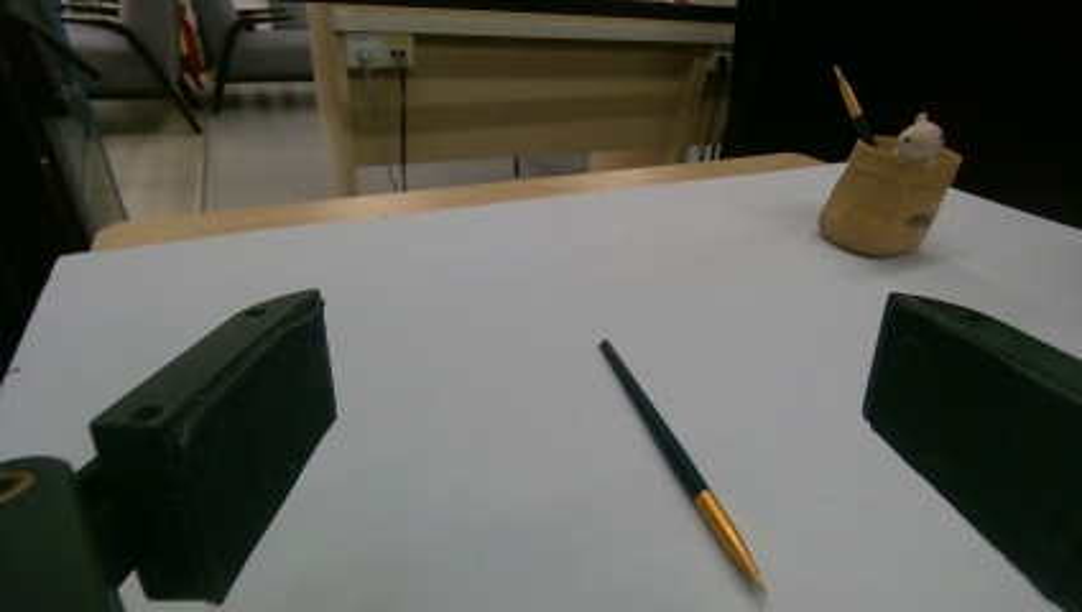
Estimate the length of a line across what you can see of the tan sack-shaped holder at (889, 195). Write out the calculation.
Actual span: about 7.0 cm
Edge pixels: (844, 173), (932, 215)
Span in pixels = sqrt((932 - 844)^2 + (215 - 173)^2) = 98 px
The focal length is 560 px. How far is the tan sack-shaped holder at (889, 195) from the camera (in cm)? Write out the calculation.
Distance from the camera = focal length * actual span / span in pixels = 560 * 7.0 / 98 = 40.0 cm
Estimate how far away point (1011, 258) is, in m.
0.449
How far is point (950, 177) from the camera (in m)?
0.408
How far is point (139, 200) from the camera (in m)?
2.137
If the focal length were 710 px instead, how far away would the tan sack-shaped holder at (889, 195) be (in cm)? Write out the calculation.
Distance from the camera = focal length * actual span / span in pixels = 710 * 7.0 / 98 = 50.7 cm
